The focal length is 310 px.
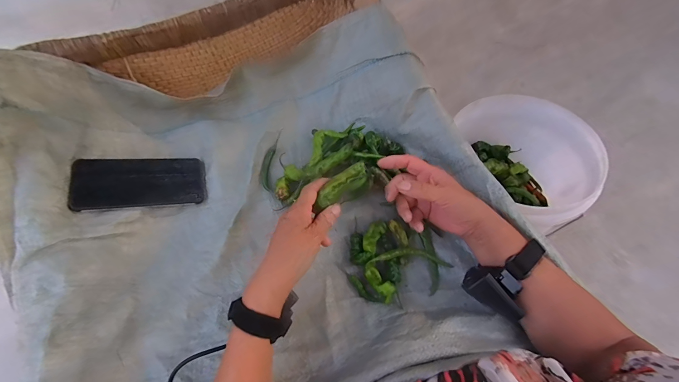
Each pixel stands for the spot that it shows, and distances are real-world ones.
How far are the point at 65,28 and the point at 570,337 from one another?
6.786ft

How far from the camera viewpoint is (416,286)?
0.44m

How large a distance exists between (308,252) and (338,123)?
28.1 centimetres

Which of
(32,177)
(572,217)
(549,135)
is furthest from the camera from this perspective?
(549,135)

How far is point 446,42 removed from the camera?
148.1 cm

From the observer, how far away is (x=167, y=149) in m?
0.53

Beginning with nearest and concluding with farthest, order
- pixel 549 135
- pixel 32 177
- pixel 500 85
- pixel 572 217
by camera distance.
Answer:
1. pixel 32 177
2. pixel 572 217
3. pixel 549 135
4. pixel 500 85

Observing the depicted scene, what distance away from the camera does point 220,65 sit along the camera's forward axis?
0.57 meters

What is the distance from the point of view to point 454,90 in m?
1.20

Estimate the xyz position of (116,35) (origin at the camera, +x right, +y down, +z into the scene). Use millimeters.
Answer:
(-336, -234, 468)

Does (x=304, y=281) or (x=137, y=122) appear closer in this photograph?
(x=304, y=281)

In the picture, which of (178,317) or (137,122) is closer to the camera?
(178,317)

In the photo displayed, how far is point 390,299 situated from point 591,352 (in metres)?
0.23

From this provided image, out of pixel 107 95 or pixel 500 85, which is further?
pixel 500 85

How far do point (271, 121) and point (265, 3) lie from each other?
0.19 m

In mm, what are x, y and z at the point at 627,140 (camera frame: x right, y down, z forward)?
(1070, -188, 1157)

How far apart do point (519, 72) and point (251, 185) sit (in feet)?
4.21

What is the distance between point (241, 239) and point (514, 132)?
588mm

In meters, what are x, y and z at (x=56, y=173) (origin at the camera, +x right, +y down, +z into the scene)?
(-0.392, -0.024, 0.431)

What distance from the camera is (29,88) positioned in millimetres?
426

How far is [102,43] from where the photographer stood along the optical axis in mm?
465

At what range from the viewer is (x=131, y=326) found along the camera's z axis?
1.359 feet

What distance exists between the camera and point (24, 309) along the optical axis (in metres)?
0.37
